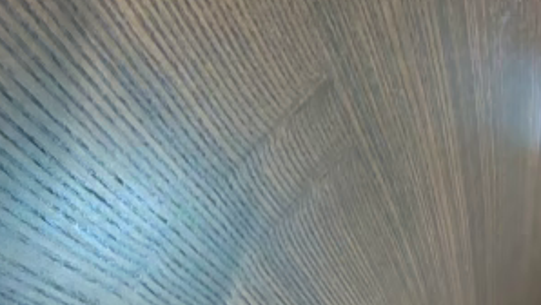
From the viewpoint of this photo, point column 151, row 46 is 127 millimeters away.
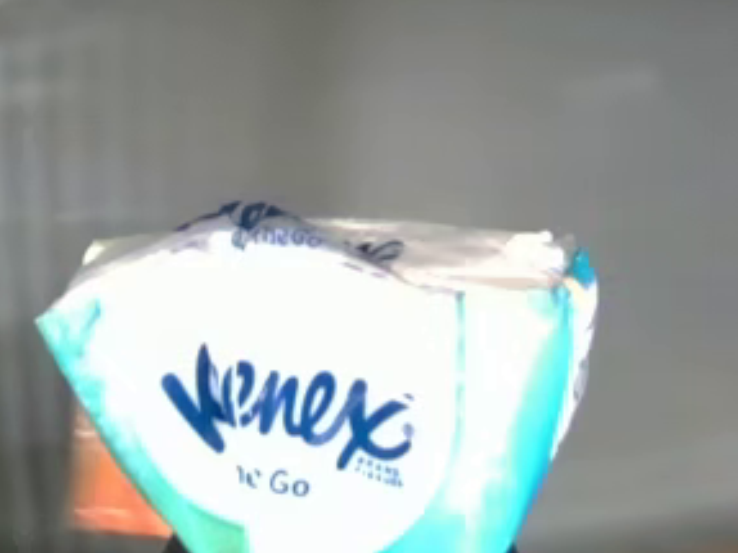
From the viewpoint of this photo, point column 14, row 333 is 254 millimeters away.
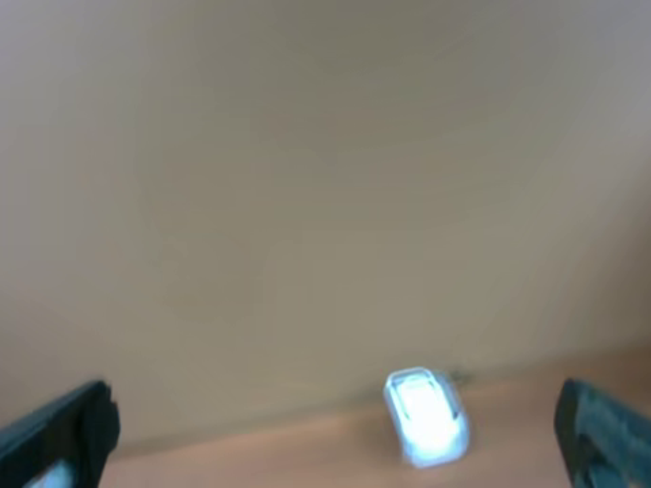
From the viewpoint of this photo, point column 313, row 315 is 737 millimeters away.
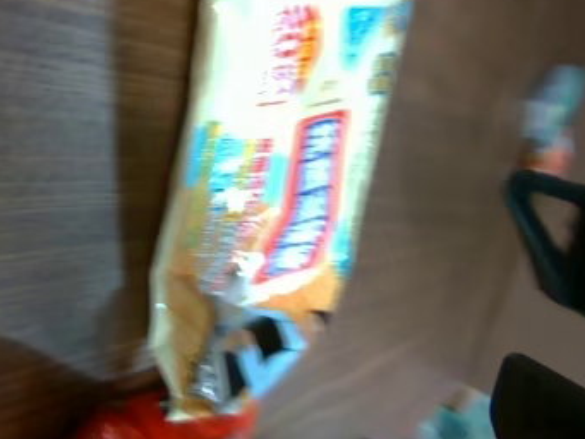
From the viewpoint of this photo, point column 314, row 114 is 229 millimeters away.
